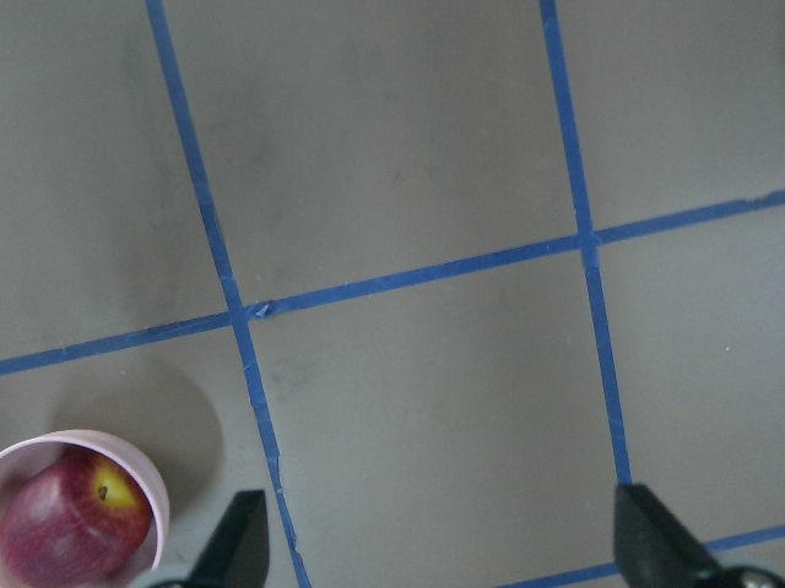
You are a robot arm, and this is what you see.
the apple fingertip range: 10.5 inches
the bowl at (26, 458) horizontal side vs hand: Left
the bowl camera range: 14.0 inches
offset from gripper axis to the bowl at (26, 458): Left by 9.6 inches / down by 2.5 inches
